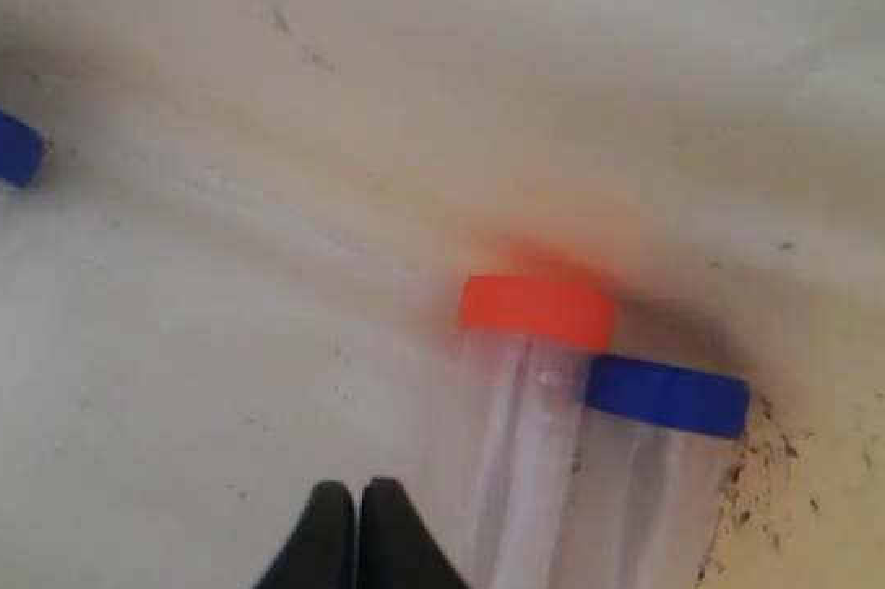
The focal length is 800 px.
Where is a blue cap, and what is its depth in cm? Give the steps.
Location: (666, 396)
Endpoints: (661, 427), (673, 367)
Size in the image = sqrt((673 - 661)^2 + (427 - 367)^2) = 61 px
Actual size ≈ 1.4 cm
Distance = focal length * actual size / size in the image = 800 * 1.4 / 61 = 18.4 cm
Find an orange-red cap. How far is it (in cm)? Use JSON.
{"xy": [536, 309], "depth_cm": 17.8}
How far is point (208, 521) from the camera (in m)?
0.185
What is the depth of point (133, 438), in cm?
18.4
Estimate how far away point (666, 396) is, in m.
0.175
